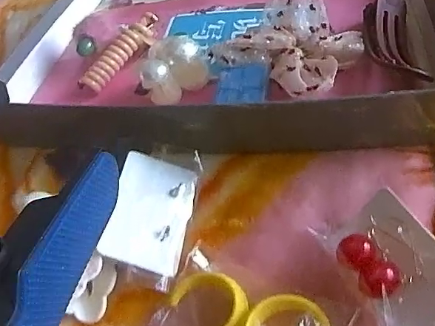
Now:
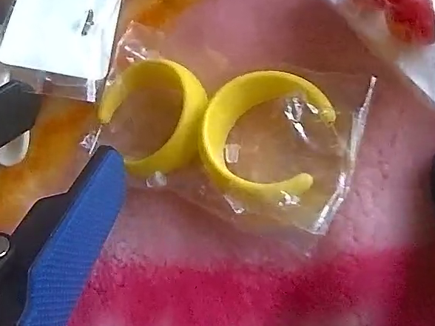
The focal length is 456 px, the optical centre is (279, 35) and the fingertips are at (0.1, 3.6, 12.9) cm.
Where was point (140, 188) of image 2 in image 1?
out of view
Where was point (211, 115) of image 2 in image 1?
[251, 320]
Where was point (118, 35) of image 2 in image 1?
[187, 245]
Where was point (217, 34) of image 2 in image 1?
[259, 258]
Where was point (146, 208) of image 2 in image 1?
out of view
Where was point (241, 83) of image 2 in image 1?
[273, 301]
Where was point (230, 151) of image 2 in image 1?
out of view
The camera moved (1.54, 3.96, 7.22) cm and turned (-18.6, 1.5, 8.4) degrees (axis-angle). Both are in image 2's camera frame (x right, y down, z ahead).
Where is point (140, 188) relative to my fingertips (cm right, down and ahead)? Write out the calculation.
Match in image 1: out of view, so can't triangulate
Estimated depth: about 12.4 cm
Right of the camera: about -4.1 cm
Down from the camera: about 4.5 cm
From the fingertips = (right, down, depth) - fingertips = (-4.1, 4.5, 12.4) - (0.1, 3.6, 12.9) = (-4.2, 0.9, -0.5) cm
Between the fingers? maybe
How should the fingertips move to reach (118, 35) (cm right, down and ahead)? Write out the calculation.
Match in image 1: (187, 245)
Lens distortion: large, but it mostly cancels out here
With the camera's turn undone = (187, 245) rotated by (18.6, -1.5, -8.4) degrees = (202, 96)
Parallax in x = 202 - 118 = 84 px
Pixels from centre = 202 - 279 = -77 px
Depth = (focal length * move right - pixels from centre * move ahead) / parallax = (456 * 1.54 - (-77) * 7.22) / 84 = (702.24 - (-555.94)) / 84 = 1258.18 / 84 = 15.0 cm
Right of the camera: about -5.5 cm
Down from the camera: about 0.0 cm
From the fingertips = (right, down, depth) - fingertips = (-5.5, 0.0, 15.0) - (0.1, 3.6, 12.9) = (-5.6, -3.6, 2.1) cm
Between the fingers? no
